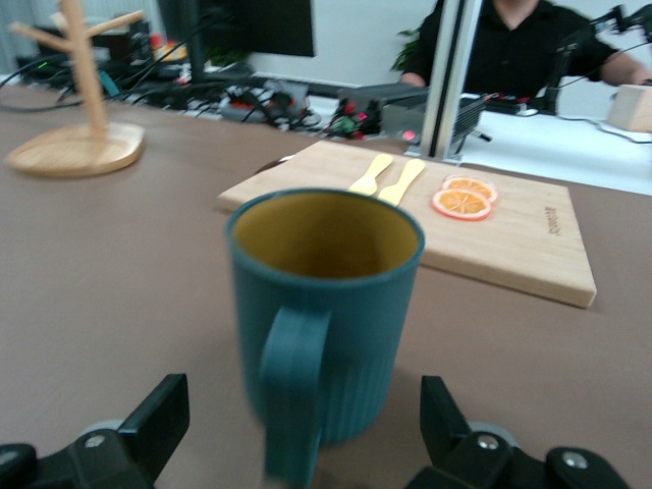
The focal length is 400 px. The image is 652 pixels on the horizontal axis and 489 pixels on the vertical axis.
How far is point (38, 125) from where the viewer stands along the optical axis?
618 millimetres

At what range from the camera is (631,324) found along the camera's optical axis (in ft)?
0.905

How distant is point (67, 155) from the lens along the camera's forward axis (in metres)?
0.472

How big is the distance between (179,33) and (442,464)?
1065 millimetres

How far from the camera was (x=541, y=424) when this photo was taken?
0.654 ft

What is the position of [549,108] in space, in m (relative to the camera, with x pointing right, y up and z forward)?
(0.591, 0.377, 1.049)

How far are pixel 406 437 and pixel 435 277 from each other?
148mm

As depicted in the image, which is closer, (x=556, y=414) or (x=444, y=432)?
(x=444, y=432)

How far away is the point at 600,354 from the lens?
0.248m

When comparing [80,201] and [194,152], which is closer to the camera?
[80,201]

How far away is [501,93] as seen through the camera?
1144 mm

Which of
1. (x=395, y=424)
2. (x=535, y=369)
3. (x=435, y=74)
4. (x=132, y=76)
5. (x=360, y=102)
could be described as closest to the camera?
(x=395, y=424)

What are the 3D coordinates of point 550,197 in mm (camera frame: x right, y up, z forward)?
(249, 58, 441)

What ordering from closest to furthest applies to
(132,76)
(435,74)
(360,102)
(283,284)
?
(283,284), (435,74), (360,102), (132,76)

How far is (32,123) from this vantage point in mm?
621

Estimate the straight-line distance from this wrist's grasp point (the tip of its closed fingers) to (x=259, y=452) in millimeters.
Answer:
38

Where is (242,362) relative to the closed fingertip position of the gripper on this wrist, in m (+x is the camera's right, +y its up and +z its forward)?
(-0.028, 0.012, 0.012)

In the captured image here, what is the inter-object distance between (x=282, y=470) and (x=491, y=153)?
2.154 feet

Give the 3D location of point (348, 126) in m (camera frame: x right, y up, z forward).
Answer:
(0.035, 0.217, 0.699)

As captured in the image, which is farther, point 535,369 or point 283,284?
point 535,369

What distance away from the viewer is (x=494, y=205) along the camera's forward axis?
1.337 ft

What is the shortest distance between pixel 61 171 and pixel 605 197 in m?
0.651

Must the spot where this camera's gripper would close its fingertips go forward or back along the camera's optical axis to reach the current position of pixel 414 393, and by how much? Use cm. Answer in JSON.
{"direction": "forward", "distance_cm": 4.7}

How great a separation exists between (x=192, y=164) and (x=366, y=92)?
43.8 centimetres

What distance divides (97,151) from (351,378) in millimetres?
486

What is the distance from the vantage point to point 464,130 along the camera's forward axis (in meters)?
0.736

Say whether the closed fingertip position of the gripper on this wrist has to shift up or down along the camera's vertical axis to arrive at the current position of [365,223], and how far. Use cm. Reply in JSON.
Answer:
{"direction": "up", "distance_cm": 7.5}
